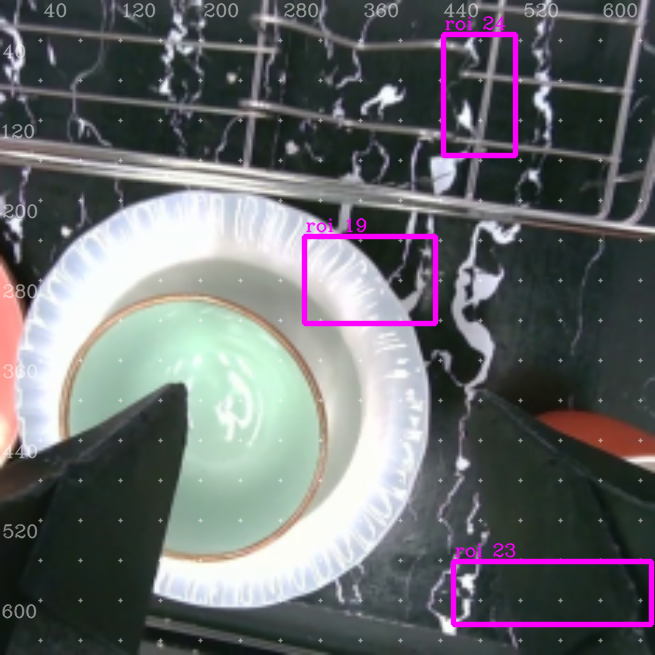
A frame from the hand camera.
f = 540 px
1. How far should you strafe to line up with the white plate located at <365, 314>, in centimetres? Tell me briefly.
Probably 1.9 centimetres right.
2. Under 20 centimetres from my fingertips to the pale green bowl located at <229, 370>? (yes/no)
Yes
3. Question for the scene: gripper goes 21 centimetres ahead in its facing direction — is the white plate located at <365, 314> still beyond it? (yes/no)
No
